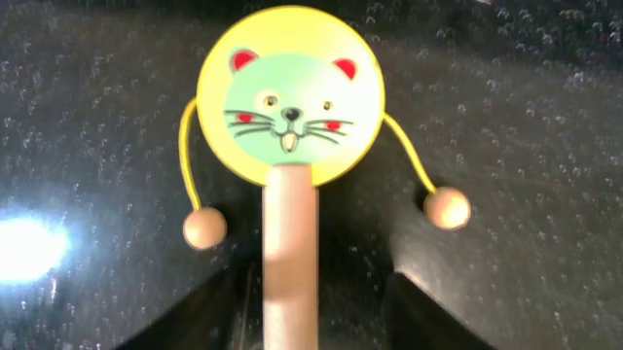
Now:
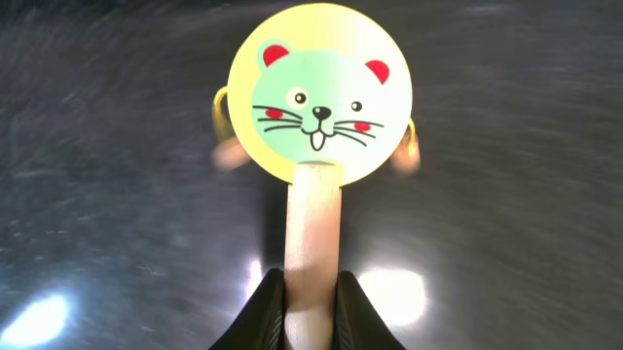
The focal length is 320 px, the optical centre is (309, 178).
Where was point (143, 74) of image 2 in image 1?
[511, 218]
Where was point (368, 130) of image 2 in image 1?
moved
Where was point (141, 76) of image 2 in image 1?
[507, 221]
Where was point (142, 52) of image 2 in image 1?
[517, 177]
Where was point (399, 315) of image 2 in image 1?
out of view
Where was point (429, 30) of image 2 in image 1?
out of view
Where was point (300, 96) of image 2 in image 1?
moved
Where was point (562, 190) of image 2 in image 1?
out of view
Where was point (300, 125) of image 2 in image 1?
moved
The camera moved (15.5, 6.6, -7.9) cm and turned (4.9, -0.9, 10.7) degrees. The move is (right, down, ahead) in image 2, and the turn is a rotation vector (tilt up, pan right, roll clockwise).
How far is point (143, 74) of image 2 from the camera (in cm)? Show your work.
Match in image 1: (511, 218)
Lens distortion: small
With the camera's turn undone = (511, 218) rotated by (-4.9, 0.9, -10.7) degrees = (527, 207)
Disparity in x = 527 − 143 = 384 px
Pixels from centre = 527 − 309 = 218 px
Depth = (focal length × move right − pixels from centre × move ahead) ÷ disparity = (320 × 15.5 − 218 × (-7.9)) ÷ 384 = (4960 − (-1722.2)) ÷ 384 = 6682.2 ÷ 384 = 17.4 cm
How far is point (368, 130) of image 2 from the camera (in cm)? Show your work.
Match in image 1: it moved, so can't triangulate
Depth ≈ 8.9 cm
